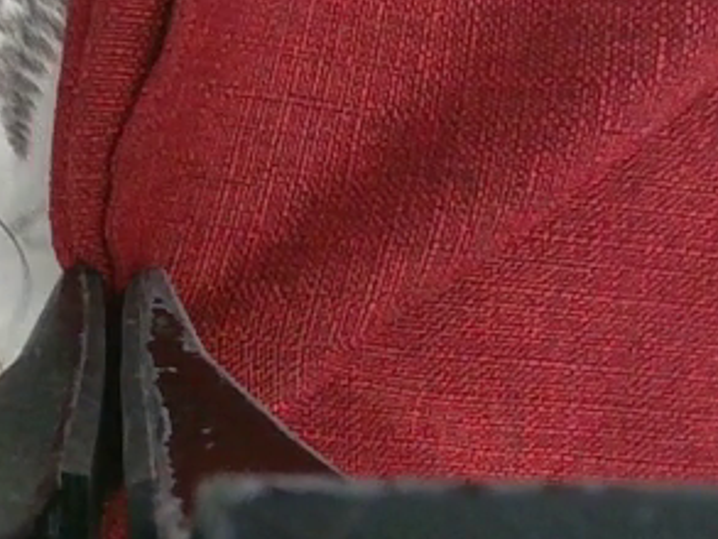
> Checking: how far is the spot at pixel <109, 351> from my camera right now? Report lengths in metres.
0.111 metres
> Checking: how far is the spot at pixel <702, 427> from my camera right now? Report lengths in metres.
0.184 metres
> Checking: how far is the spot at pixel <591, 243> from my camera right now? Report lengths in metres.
0.172 metres
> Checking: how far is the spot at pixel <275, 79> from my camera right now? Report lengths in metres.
0.149 metres
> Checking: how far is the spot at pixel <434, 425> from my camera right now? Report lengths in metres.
0.168 metres
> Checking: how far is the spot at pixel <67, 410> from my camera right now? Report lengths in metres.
0.091 metres
